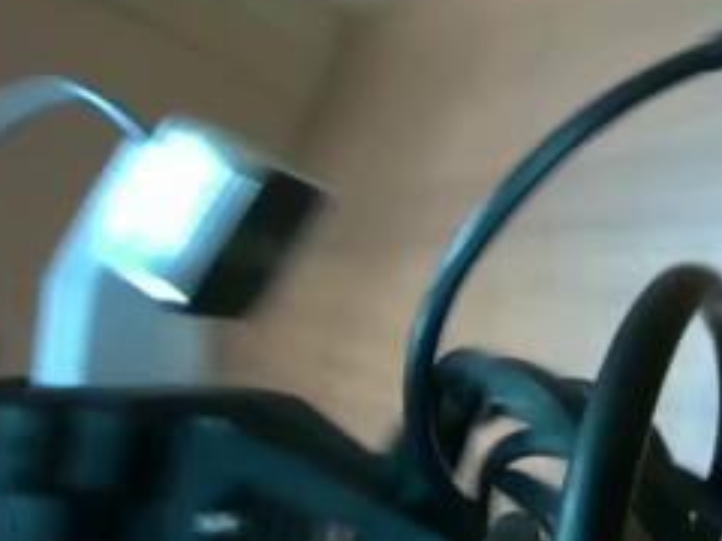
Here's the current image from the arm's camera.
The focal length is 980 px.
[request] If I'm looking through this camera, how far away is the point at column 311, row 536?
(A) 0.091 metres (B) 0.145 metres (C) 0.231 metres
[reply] (C) 0.231 metres
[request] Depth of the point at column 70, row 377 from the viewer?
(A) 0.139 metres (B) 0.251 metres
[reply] (B) 0.251 metres
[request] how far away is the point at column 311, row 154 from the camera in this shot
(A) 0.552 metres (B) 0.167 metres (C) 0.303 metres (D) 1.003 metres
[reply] (D) 1.003 metres
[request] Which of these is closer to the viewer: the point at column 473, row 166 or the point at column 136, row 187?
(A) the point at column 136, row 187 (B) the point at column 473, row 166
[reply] (A) the point at column 136, row 187
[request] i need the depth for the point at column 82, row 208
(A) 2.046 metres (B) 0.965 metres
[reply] (B) 0.965 metres
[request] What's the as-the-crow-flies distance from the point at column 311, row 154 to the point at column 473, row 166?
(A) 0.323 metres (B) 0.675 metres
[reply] (A) 0.323 metres
